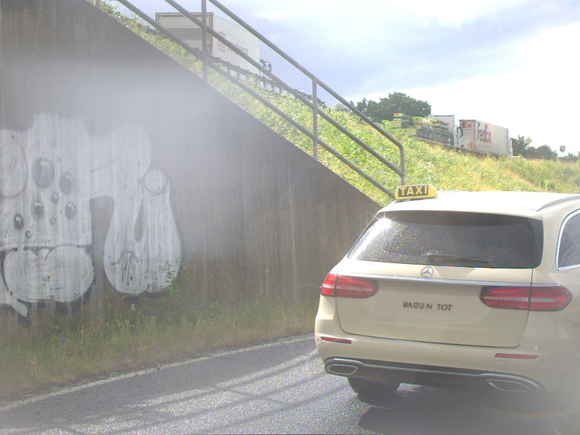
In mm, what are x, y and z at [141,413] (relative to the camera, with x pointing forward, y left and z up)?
(8121, 969, -1276)

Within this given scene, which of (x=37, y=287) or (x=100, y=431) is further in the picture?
(x=37, y=287)

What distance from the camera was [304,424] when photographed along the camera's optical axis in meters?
7.82

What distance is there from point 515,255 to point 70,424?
117 inches

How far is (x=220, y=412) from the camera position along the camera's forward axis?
27.1 feet

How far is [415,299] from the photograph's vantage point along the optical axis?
25.0ft

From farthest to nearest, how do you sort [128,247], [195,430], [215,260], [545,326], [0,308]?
1. [215,260]
2. [128,247]
3. [0,308]
4. [195,430]
5. [545,326]

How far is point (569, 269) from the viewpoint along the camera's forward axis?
24.5ft

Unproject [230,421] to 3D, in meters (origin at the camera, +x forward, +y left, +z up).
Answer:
(7.93, 0.38, -1.29)

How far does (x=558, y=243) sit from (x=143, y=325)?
6707mm

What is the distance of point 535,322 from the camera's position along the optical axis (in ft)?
23.8

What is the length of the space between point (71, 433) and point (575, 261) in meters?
3.18

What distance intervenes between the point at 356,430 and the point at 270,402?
1306 millimetres

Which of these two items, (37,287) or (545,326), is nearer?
(545,326)

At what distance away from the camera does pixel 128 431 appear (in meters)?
7.69

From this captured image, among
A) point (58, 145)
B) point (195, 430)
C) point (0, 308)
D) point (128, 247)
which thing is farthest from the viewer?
point (128, 247)

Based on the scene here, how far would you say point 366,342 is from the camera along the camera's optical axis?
7.73 meters

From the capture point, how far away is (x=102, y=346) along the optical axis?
11.4 meters

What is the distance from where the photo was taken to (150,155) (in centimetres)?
1383

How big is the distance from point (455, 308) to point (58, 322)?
6036 millimetres

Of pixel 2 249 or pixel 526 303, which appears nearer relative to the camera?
pixel 526 303

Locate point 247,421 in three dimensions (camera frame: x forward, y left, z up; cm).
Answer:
(797, 27, -130)

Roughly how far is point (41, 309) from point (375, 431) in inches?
215
